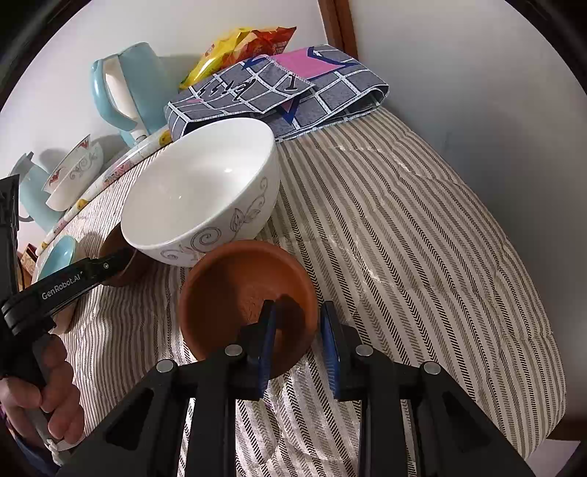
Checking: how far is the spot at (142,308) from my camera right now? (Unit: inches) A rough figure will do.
6in
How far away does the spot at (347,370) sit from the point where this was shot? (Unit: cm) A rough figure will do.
7cm
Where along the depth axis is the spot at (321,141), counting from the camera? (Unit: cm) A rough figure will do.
21cm
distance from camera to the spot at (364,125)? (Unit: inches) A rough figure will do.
8in
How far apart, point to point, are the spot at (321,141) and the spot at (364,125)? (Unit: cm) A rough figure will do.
6cm
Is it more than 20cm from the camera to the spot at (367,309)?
No
